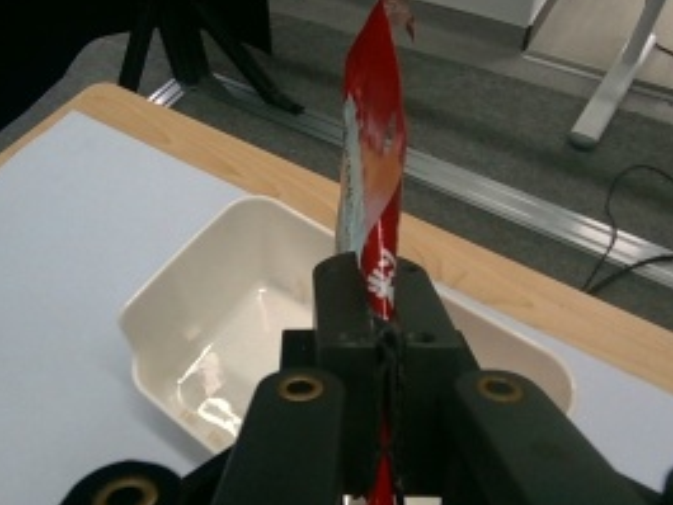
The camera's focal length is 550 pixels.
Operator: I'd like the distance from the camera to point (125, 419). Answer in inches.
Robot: 14.8in from the camera.
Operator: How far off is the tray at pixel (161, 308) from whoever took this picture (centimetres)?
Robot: I'd estimate 34.4cm.
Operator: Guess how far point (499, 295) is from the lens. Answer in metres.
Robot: It's roughly 0.444m from the lens.
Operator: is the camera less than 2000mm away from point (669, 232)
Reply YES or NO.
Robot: YES
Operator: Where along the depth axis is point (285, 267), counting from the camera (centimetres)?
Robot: The depth is 40.9cm.
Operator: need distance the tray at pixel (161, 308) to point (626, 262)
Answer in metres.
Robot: Roughly 1.163m.
